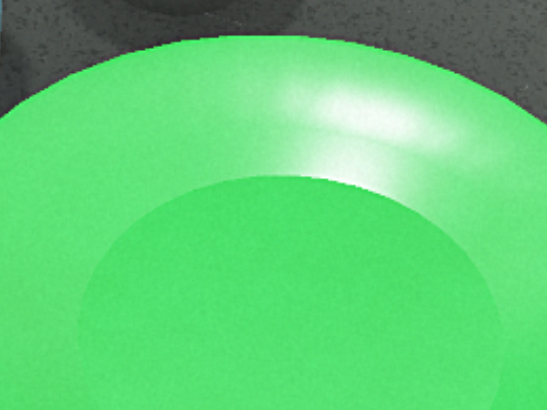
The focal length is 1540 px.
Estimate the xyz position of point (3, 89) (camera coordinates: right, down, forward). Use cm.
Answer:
(-8.9, -3.8, 53.2)

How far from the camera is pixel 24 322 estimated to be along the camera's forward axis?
1.488 feet

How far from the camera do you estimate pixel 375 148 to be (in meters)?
0.512

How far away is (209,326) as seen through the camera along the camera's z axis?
0.463 m

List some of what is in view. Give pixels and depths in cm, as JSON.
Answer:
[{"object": "plate", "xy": [282, 335], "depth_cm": 46.3}]

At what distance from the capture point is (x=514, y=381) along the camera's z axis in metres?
0.454

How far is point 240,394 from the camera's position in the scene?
44.7 cm

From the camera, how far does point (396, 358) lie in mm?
459

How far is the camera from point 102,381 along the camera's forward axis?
1.468ft

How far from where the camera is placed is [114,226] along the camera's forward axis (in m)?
0.487
